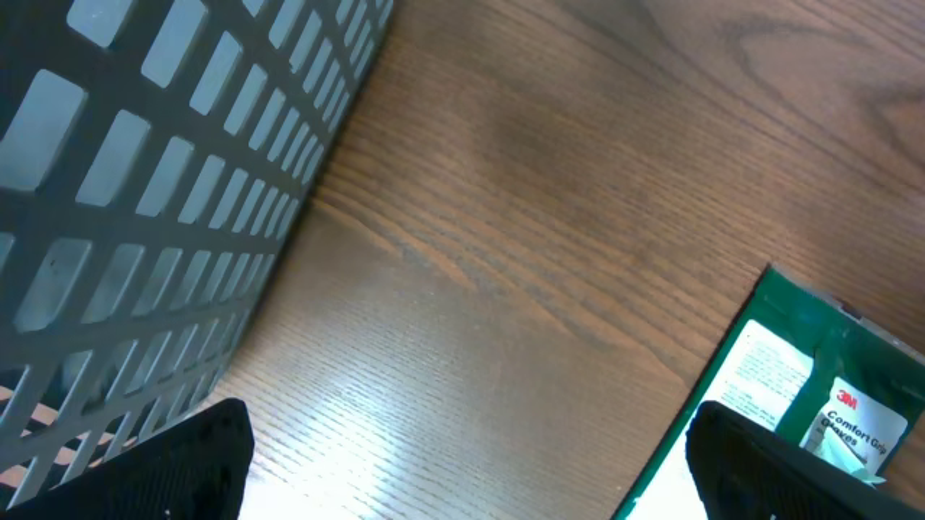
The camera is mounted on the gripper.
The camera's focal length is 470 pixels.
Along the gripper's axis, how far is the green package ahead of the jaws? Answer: The green package: 18.6 centimetres.
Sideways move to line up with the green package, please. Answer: I'd say 23.7 centimetres to the right.
